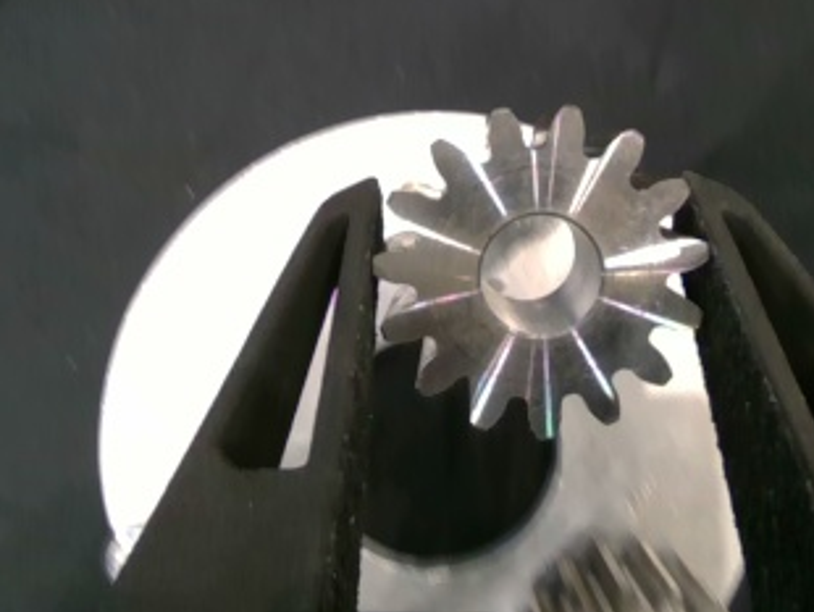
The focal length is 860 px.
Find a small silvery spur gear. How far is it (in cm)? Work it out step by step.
Position in the image: (536, 258)
Edges: (518, 398), (567, 108)
Span in the image = √((567 - 518)² + (398 - 108)²) = 294 px
Real span ≈ 3.7 cm
Depth = focal length × real span / span in the image = 860 × 3.7 / 294 = 10.8 cm
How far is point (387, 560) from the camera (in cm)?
17.8
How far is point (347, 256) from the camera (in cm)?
10.3
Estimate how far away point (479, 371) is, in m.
0.106
